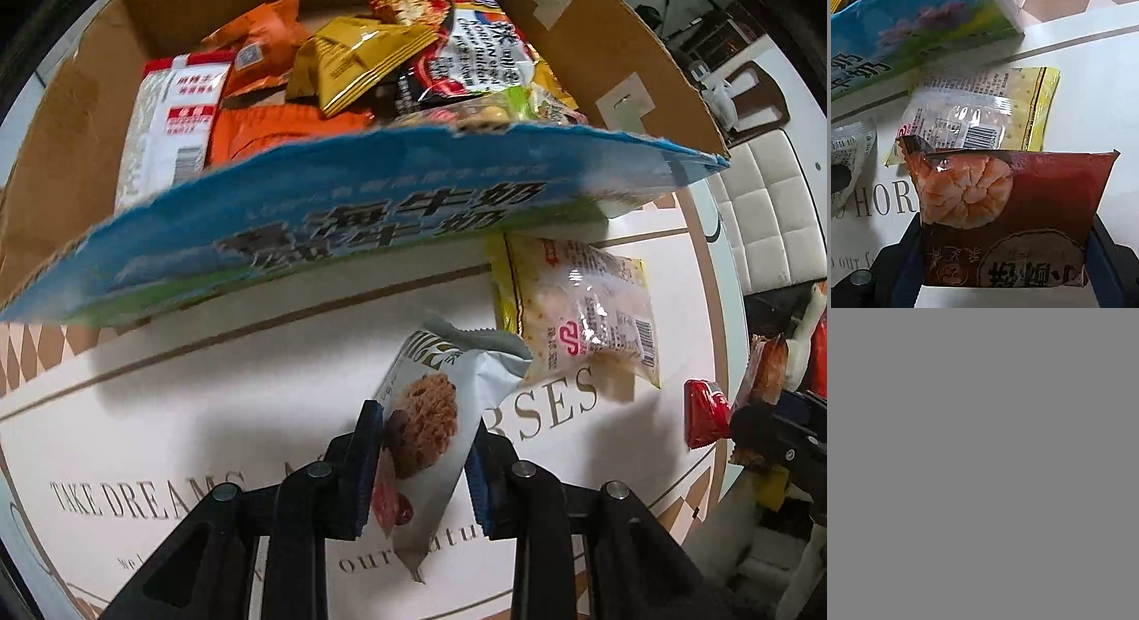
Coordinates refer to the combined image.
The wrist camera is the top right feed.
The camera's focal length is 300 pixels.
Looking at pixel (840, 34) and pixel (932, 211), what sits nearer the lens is pixel (932, 211).
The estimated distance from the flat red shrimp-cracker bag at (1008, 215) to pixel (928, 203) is 26 mm.
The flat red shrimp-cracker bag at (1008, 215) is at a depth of 94 mm.
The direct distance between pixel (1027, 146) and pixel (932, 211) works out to 84 mm.
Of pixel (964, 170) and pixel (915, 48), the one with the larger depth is pixel (915, 48).
